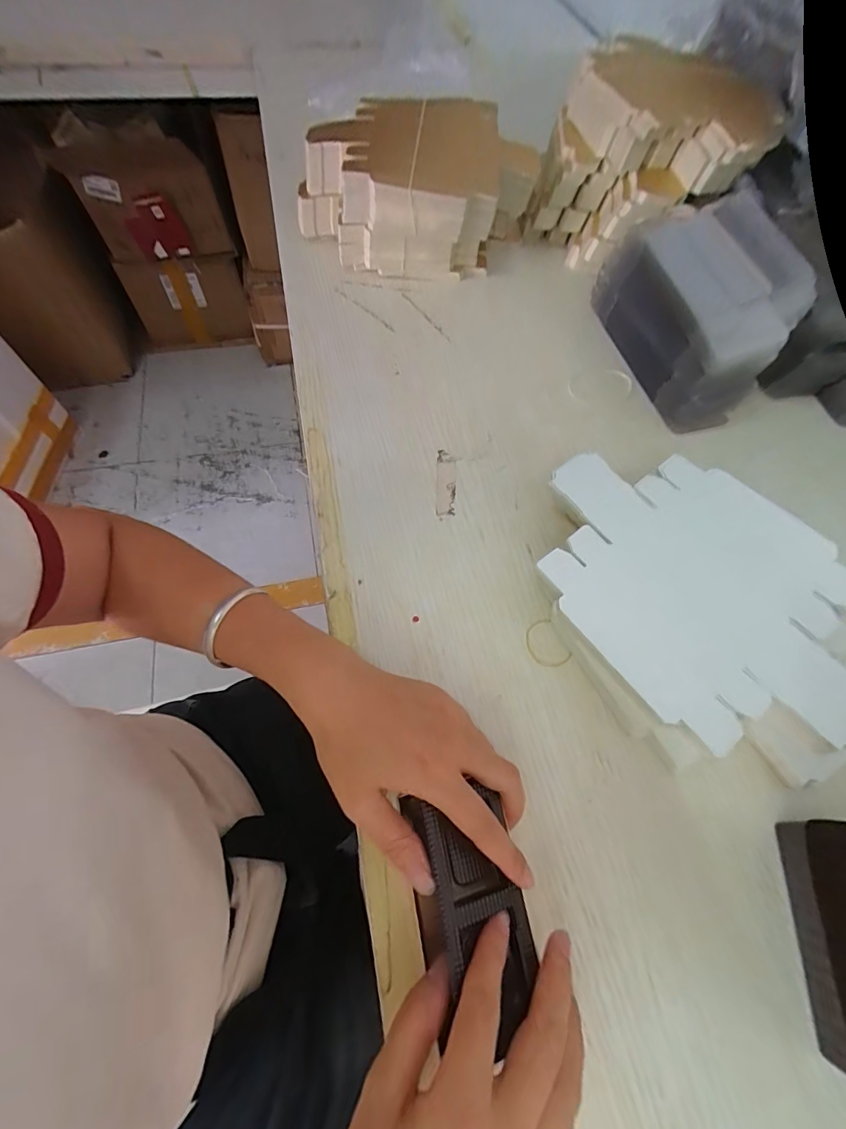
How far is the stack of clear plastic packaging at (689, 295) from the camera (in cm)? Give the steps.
Edges: (630, 371), (790, 241)
True span ≈ 19.5 cm
Apparent span = sqrt((790 - 630)^2 + (371 - 241)^2) = 206 px
Focal length ≈ 440 px
Distance from the camera = focal length * true span / apparent span = 440 * 19.5 / 206 = 41.7 cm
